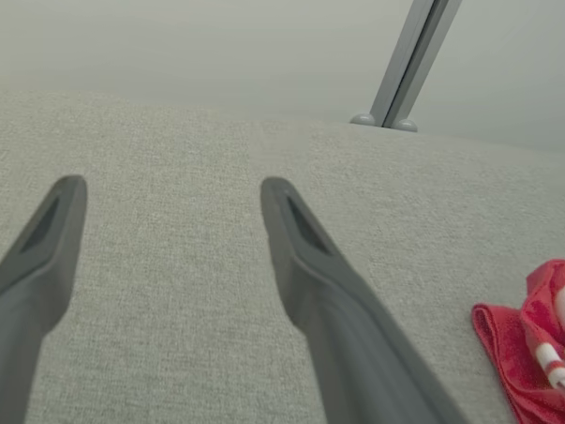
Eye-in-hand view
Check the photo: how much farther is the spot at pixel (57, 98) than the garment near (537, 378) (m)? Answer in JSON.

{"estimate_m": 0.15}

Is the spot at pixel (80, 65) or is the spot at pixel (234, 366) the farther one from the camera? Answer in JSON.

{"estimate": "spot at pixel (80, 65)"}

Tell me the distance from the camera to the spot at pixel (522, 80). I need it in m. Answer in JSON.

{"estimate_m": 0.78}

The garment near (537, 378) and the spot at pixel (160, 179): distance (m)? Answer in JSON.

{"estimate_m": 0.24}

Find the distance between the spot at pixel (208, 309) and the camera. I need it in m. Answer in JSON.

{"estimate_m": 0.25}

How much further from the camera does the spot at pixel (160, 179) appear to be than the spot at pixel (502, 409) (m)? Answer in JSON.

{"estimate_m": 0.07}

